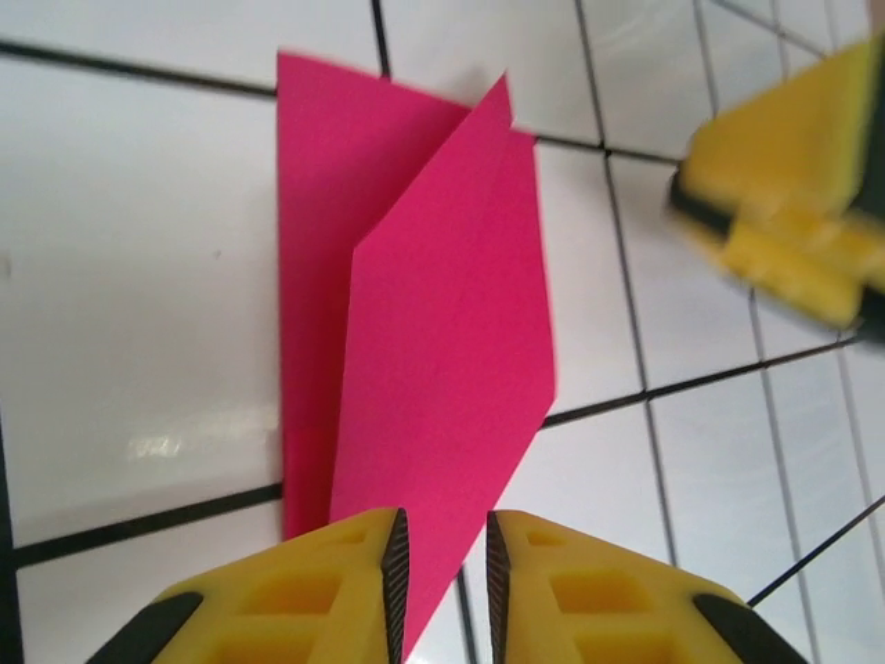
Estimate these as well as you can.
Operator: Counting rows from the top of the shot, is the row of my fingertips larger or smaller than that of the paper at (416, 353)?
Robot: larger
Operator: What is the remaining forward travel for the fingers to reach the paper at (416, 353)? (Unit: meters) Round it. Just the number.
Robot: 0.07
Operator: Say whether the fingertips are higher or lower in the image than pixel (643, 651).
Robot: higher
